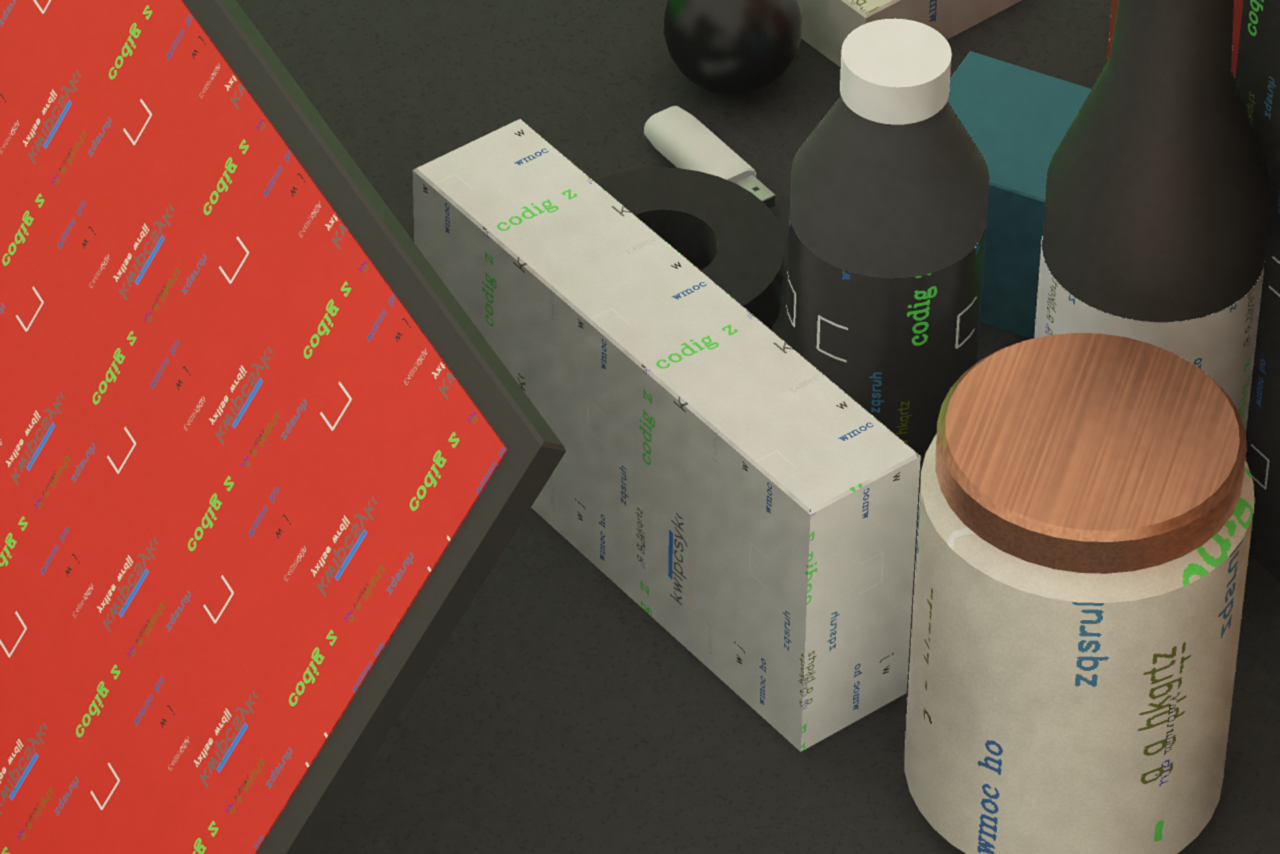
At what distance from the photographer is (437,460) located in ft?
4.497

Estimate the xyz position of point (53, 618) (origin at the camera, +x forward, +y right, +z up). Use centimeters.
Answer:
(147.9, -15.4, -5.0)

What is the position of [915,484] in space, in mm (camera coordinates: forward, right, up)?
(1503, 73, -15)

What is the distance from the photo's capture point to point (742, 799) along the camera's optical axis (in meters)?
1.527

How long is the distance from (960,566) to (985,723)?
50mm

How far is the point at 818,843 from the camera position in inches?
59.64

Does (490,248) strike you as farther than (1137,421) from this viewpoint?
Yes

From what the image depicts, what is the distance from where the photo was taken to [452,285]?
1.592 m

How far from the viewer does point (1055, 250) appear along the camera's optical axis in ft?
4.940

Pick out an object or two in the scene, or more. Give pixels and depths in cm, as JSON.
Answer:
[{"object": "bottle", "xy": [889, 233], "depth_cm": 154.7}, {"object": "plug", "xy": [701, 150], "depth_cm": 171.5}]

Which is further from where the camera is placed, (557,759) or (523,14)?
(523,14)

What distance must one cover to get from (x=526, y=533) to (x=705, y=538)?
0.087 metres

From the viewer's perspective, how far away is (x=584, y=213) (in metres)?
1.568

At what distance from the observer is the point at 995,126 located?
1.655 meters

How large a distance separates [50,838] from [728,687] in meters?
0.204

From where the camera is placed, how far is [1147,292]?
1.492 m

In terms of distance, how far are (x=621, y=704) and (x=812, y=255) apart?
135 mm

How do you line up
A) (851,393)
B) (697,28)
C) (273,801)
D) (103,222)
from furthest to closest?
(697,28) → (851,393) → (103,222) → (273,801)
